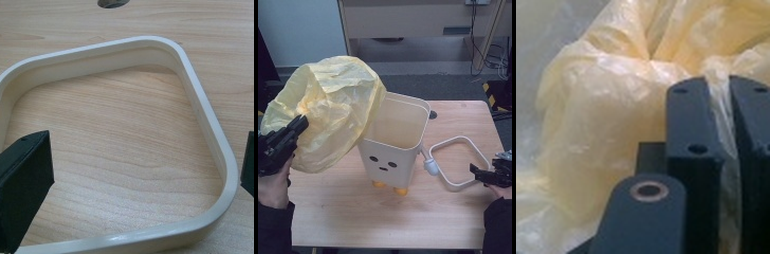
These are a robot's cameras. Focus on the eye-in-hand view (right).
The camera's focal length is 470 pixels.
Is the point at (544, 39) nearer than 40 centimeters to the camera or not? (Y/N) Y
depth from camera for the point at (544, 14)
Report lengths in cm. 20 centimeters
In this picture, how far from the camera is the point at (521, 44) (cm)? 20 centimeters
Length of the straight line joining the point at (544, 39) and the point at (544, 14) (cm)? 1 centimeter
